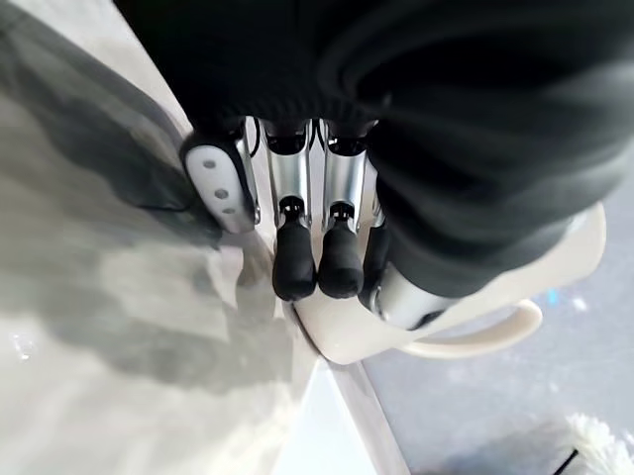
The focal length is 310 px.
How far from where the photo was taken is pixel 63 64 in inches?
2.80

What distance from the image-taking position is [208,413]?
65 millimetres

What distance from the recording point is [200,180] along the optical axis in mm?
91

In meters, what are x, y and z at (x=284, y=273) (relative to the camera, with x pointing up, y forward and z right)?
(-0.005, 0.102, -0.013)

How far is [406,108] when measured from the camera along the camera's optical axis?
0.168 feet

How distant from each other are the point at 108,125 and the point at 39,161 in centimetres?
2.8

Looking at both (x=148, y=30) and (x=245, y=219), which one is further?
(x=245, y=219)

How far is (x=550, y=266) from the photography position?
13.3 centimetres

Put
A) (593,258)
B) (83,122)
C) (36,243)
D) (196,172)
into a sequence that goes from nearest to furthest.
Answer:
(36,243), (83,122), (196,172), (593,258)

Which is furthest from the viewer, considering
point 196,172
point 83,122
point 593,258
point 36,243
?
point 593,258

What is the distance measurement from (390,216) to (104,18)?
11.4 centimetres

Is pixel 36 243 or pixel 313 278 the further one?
pixel 313 278

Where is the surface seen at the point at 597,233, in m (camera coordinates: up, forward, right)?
(0.011, 0.133, 0.117)

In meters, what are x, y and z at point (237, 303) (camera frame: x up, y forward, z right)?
(-0.015, 0.097, -0.027)

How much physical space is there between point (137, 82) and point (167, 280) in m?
0.074

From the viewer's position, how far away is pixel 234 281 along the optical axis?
102mm

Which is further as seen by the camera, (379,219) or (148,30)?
(379,219)

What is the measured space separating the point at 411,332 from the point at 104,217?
0.137 meters

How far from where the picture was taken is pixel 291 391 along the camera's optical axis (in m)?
0.106

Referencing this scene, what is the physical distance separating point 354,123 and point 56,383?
7.9 centimetres

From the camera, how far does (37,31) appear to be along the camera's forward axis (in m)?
0.068

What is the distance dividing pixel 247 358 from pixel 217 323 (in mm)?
15

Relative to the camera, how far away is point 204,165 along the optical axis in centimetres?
8.9
